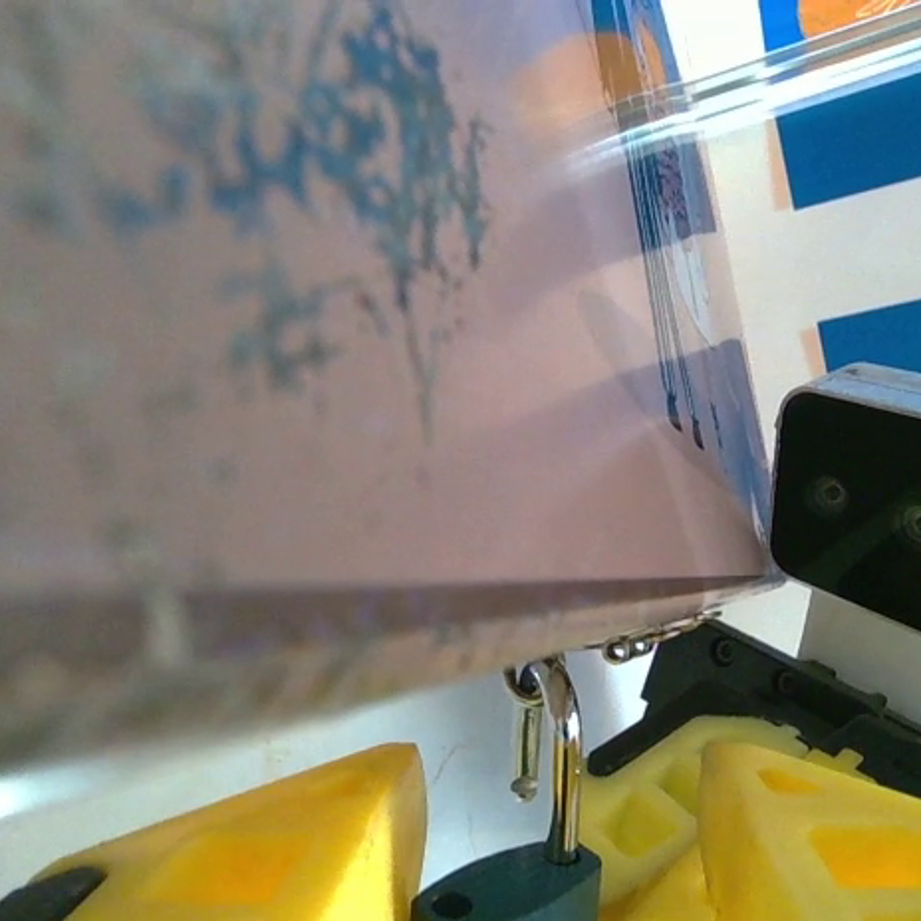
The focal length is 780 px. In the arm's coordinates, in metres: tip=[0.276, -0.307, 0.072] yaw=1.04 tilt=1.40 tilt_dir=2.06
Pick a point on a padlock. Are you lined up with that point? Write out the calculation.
Padlock: at (525, 898)
Going straight down, the gripper lands at: (155, 796)
Offset right in the image ≈ -0.001 m
Offset up in the image ≈ -0.014 m
Image right, in the arm's axes = (cos(yaw), sin(yaw)) = (cos(1.04), sin(1.04)) = (0.506, 0.862)
Image up, in the arm's axes = (-sin(yaw), cos(yaw)) = (-0.862, 0.506)
Move = offset right × image right + offset up × image up = -0.001 × (0.506, 0.862) + (-0.014) × (-0.862, 0.506) = (0.012, -0.008) m
New position = tip + move = (0.276, -0.307) + (0.012, -0.008) = (0.288, -0.315) m
Distance to move = √(0.012² + (-0.008)²) = 0.014 m
Lined up (within 0.02 m)? 0.014 < 0.02, so yes
